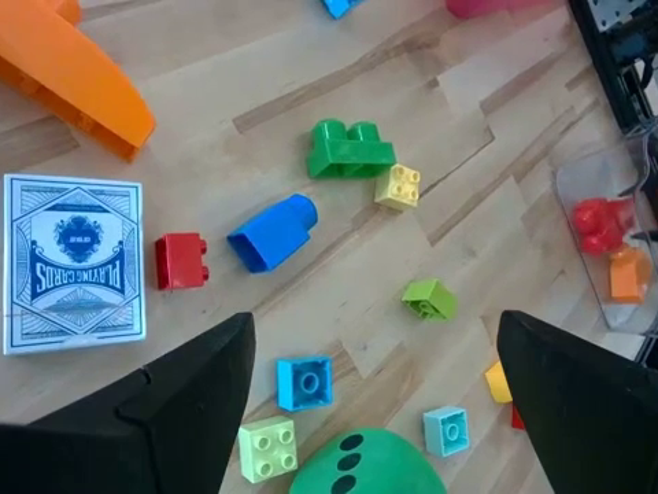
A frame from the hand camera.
To center on the card deck, the arm must translate left.
Moving straight along its axis, the tool tip reaches the level of the card deck after 12.2 centimetres.
